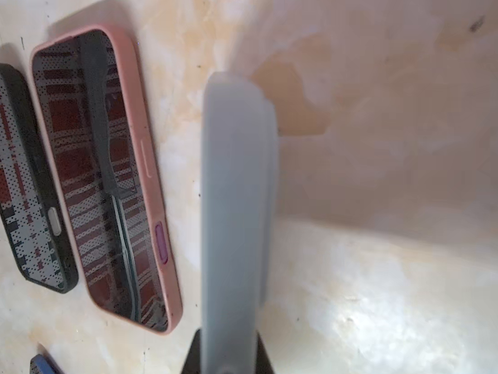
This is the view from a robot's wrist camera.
In the camera image, which side of the pink case @ x=59, y=98 is the hand on: right or left?
A. right
B. left
A
Would the fingertips undershoot the pink case @ x=59, y=98 if the gripper advanced 4.7 cm?
A. No
B. Yes
B
